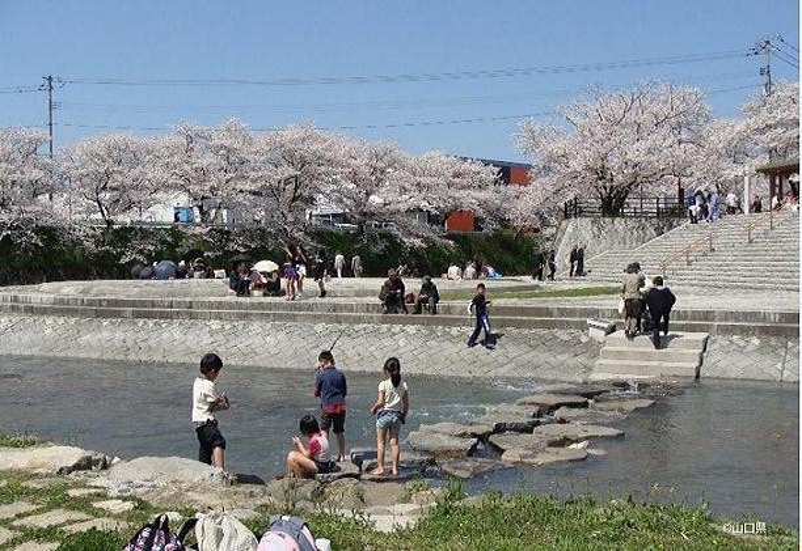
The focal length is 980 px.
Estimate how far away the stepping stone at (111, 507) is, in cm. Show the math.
Edge pixels: (91, 505), (135, 508)
Actual span ≈ 36.3 cm
Span in pixels = √((135 − 91)² + (508 − 505)²) = 44 px
Depth = focal length × actual span ÷ span in pixels = 980 × 36.3 ÷ 44 = 808.5 cm
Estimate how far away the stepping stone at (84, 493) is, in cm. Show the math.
Edge pixels: (66, 492), (103, 492)
Actual span ≈ 32.9 cm
Span in pixels = 103 − 66 = 37 px
Depth = focal length × actual span ÷ span in pixels = 980 × 32.9 ÷ 37 = 871.4 cm
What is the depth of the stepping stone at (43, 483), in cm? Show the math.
Edge pixels: (22, 483), (64, 482)
Actual span ≈ 39.9 cm
Span in pixels = √((64 − 22)² + (483 − 482)²) = 42 px
Depth = focal length × actual span ÷ span in pixels = 980 × 39.9 ÷ 42 = 931.0 cm
